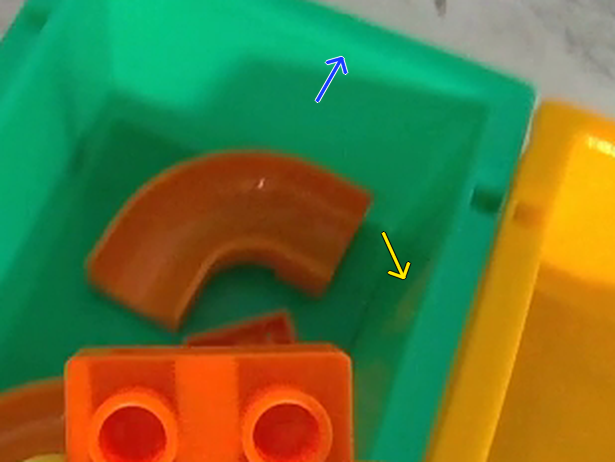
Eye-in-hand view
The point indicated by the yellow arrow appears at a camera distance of 8 in.
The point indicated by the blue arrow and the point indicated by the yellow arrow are 2 in apart.
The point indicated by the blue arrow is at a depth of 8 in.
